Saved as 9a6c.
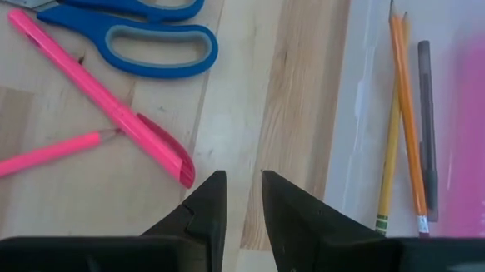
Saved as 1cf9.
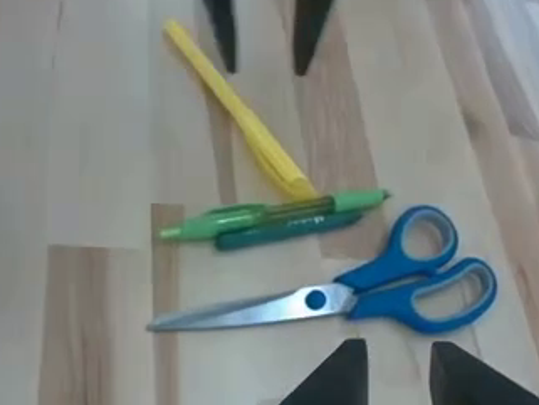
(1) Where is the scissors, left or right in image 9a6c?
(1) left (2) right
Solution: (1)
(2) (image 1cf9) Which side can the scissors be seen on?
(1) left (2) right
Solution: (2)
